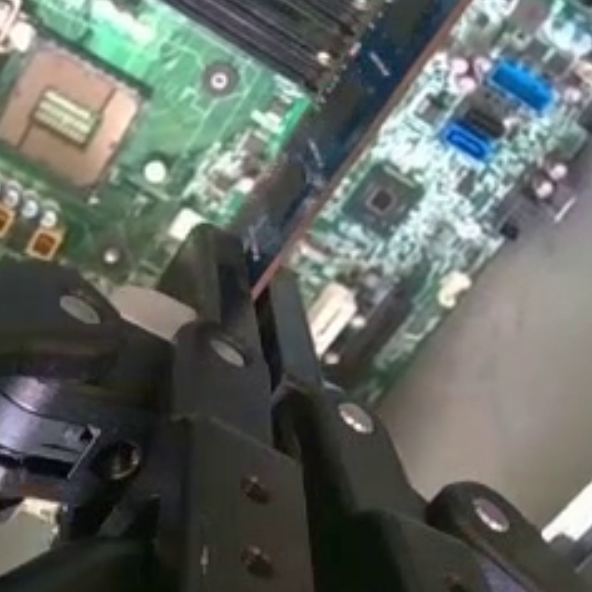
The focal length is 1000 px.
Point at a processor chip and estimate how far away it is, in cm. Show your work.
Location: (68, 111)
Edges: (15, 87), (119, 144)
Apparent size = √((119 - 15)² + (144 - 87)²) = 119 px
True size ≈ 3.9 cm
Depth = focal length · true size / apparent size = 1000 · 3.9 / 119 = 32.8 cm
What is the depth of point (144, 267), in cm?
36.8
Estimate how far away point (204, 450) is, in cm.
9.3
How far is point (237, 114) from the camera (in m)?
0.340
